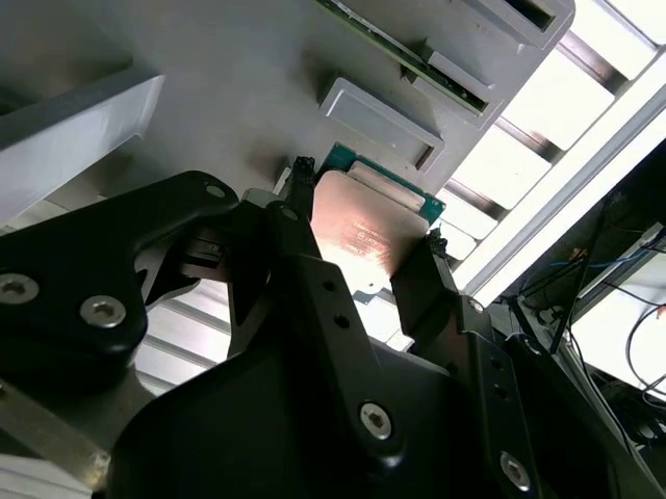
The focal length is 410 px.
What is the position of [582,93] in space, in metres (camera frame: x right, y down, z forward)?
(0.118, -0.073, 0.191)

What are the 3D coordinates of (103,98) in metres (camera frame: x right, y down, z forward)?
(-0.081, -0.053, 0.146)

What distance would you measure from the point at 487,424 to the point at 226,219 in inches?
2.91

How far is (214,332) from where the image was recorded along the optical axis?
0.919 ft

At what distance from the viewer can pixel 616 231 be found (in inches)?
45.95

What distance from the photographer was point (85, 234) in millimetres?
75

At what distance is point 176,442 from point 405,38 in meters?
0.174

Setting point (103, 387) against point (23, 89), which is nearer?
point (103, 387)

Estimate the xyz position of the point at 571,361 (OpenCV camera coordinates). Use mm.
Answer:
(632, 299, 1074)

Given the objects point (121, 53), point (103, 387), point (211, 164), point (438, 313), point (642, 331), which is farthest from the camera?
point (642, 331)

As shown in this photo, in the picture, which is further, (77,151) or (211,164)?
(211,164)

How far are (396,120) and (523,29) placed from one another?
0.058 m

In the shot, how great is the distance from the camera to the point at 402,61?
153mm

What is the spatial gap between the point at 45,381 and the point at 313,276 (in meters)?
0.048

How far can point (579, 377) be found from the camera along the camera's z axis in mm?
1057

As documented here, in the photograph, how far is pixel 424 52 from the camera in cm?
17.2

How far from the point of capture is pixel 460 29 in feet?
0.563

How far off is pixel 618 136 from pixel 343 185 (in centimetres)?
15.8

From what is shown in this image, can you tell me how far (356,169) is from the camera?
133mm

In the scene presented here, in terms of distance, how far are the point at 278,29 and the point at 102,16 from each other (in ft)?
0.245

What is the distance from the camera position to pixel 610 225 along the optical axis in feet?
3.856

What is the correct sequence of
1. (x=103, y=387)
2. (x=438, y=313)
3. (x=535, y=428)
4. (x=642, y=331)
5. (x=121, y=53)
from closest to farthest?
1. (x=103, y=387)
2. (x=535, y=428)
3. (x=438, y=313)
4. (x=121, y=53)
5. (x=642, y=331)

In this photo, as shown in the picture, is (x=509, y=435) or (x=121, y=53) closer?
(x=509, y=435)
